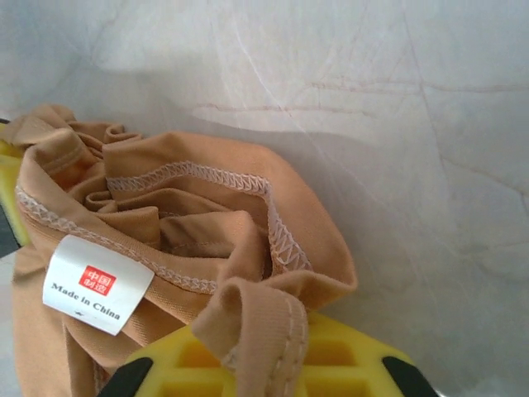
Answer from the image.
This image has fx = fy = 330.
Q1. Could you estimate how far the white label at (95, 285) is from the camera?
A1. roughly 96 mm

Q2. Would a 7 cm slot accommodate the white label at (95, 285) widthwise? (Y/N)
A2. Y

